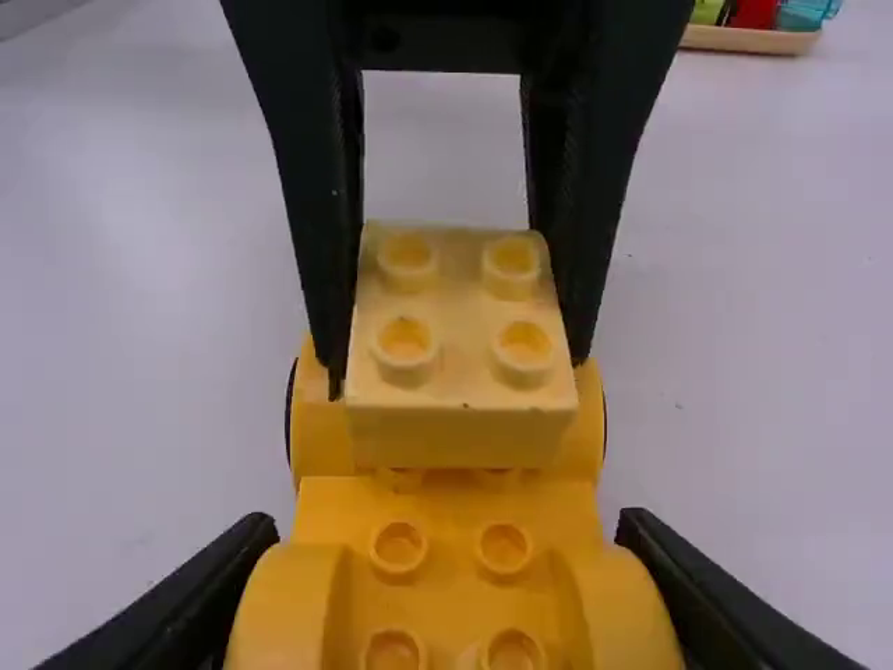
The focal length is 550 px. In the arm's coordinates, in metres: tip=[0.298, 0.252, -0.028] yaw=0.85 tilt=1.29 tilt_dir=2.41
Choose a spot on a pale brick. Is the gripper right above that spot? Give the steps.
Pale brick: pixel (461, 337)
Spot straight below the gripper: (452, 542)
Offset right in the picture ≈ -0.001 m
Offset up in the picture ≈ 0.015 m
Picture right, in the arm's axes = (cos(yaw), sin(yaw)) = (cos(0.85), sin(0.85)) = (0.660, 0.751)
Picture up, in the arm's axes = (-sin(yaw), cos(yaw)) = (-0.751, 0.660)
Move = offset right × picture right + offset up × picture up = -0.001 × (0.660, 0.751) + 0.015 × (-0.751, 0.660) = (-0.012, 0.009) m
New position = tip + move = (0.298, 0.252) + (-0.012, 0.009) = (0.286, 0.261) m
Distance to move = √((-0.012)² + 0.009²) = 0.015 m
Lined up (within 0.02 m)? 0.015 < 0.02, so yes
